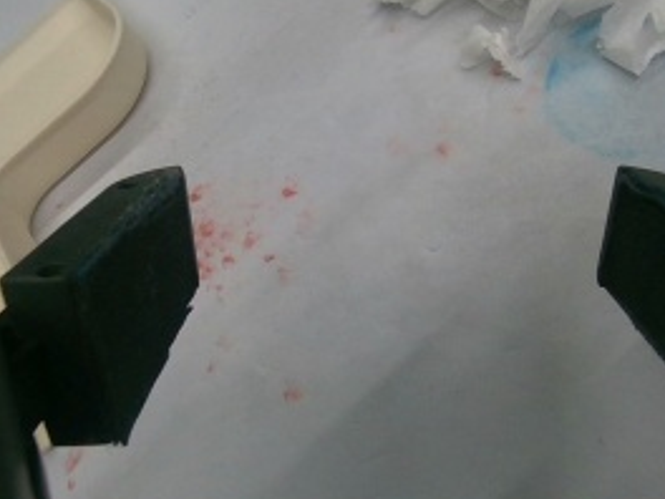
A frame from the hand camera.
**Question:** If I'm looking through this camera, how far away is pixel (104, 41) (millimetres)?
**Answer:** 225 millimeters

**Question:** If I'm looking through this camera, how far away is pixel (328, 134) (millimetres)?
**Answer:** 165 millimeters

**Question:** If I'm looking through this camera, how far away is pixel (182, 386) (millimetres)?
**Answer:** 145 millimeters

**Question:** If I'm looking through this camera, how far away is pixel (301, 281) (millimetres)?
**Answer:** 146 millimeters

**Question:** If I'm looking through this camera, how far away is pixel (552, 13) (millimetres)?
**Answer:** 155 millimeters

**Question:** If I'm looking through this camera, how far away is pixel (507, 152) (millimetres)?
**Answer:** 141 millimeters

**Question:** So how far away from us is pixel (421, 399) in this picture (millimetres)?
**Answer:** 121 millimeters

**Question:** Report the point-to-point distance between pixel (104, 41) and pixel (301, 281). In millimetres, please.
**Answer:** 147 millimeters

